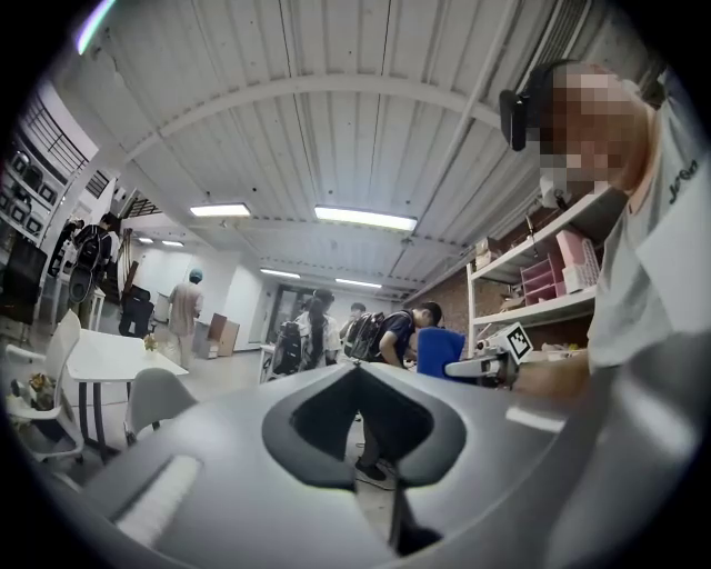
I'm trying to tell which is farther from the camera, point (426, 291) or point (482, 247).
point (426, 291)

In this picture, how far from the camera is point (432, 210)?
2.09 metres

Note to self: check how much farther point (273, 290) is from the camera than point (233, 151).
3.51 metres

